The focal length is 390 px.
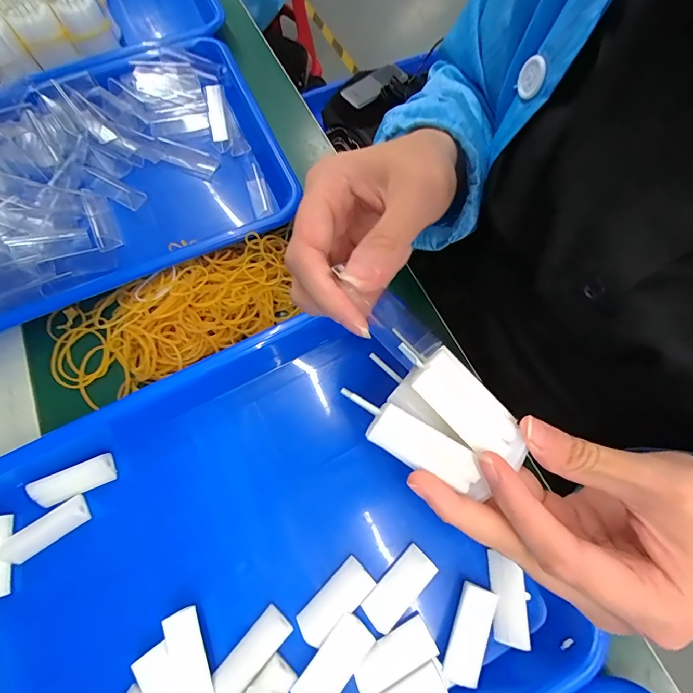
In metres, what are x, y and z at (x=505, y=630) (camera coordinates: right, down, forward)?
(0.085, 0.153, 0.209)

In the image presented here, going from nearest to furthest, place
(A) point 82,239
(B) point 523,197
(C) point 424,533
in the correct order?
(B) point 523,197, (C) point 424,533, (A) point 82,239

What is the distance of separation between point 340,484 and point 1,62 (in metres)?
0.482

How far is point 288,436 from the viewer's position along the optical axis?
26.8 cm

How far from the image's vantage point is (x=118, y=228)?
0.328m

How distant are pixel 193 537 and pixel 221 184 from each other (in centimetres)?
29.1

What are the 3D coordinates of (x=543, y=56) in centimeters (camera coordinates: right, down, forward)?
(10.5, -15.4, 20.8)

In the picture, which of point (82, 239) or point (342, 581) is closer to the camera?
point (342, 581)

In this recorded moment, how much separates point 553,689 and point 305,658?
124 mm

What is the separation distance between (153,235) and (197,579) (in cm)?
26.5

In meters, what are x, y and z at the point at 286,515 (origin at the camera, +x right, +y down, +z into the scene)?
(-0.038, 0.108, 0.248)

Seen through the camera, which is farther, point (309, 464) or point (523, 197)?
point (309, 464)

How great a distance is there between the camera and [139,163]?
1.155 feet

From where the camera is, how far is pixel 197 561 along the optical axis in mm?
237

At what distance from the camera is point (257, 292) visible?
0.293m

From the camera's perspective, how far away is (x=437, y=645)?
0.705 ft

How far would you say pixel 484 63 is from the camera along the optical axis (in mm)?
284

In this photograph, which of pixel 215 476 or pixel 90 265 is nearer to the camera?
pixel 215 476

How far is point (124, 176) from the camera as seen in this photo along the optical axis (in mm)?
351

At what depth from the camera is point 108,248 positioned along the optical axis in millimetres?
321

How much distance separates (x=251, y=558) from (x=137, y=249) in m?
0.257

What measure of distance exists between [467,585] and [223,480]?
16.2cm

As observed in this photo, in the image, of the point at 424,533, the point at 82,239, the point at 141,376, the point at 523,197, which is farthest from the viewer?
the point at 82,239
